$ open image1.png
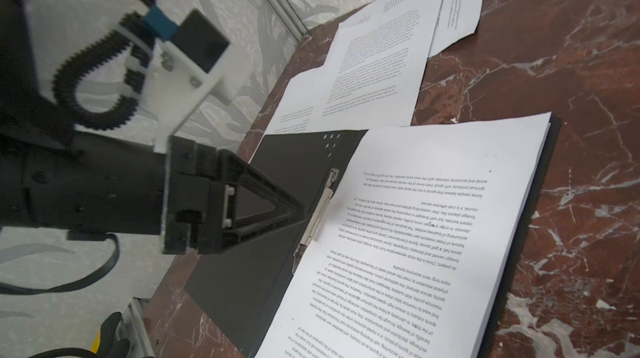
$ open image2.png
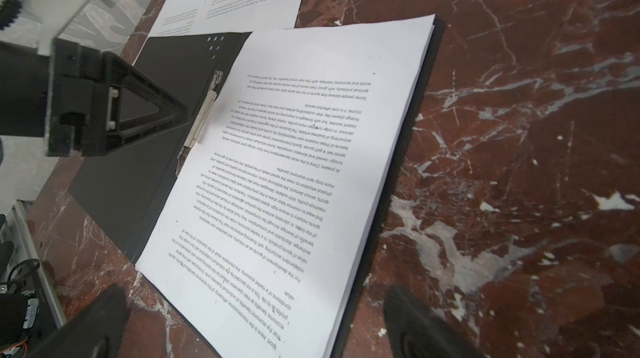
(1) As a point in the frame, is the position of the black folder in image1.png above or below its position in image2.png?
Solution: below
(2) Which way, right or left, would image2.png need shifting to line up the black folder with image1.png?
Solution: right
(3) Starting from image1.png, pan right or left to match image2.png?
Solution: right
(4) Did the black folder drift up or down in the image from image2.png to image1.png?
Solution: down
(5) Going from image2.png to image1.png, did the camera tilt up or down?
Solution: up
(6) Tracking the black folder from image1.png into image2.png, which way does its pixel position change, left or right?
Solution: left
